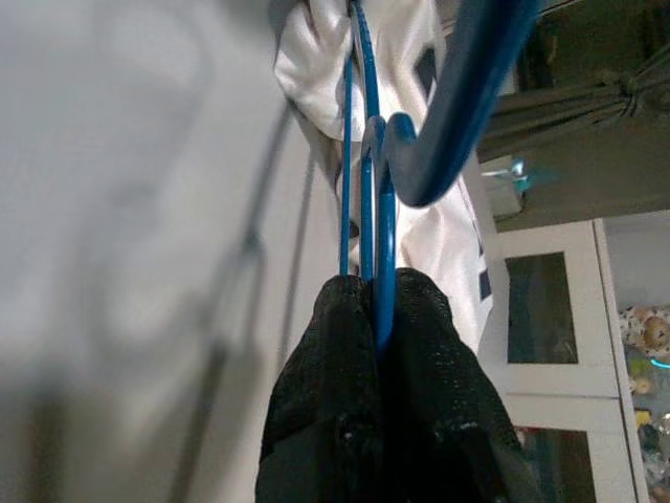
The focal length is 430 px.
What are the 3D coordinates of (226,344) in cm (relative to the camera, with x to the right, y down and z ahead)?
(-4.0, 3.5, 15.3)

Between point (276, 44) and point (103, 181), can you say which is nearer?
point (103, 181)

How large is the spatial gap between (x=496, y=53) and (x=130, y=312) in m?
0.115

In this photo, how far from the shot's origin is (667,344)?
3.435 feet

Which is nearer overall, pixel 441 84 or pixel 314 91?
pixel 441 84

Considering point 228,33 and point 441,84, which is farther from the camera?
point 228,33

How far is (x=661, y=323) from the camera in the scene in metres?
1.063

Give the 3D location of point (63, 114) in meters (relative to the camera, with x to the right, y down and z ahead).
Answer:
(-0.074, -0.036, 0.112)

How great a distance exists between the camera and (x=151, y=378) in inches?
4.91

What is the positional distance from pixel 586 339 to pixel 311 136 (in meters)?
0.878

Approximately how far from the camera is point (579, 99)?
46.34 inches

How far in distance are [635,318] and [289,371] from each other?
4.241 ft

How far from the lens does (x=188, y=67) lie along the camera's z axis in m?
0.155

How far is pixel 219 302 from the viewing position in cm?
15.2

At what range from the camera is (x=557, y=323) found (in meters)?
0.906

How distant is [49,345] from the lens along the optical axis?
0.102 meters

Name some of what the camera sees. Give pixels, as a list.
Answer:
- blue wire (386, 231)

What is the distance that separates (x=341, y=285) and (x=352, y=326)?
0.013 meters
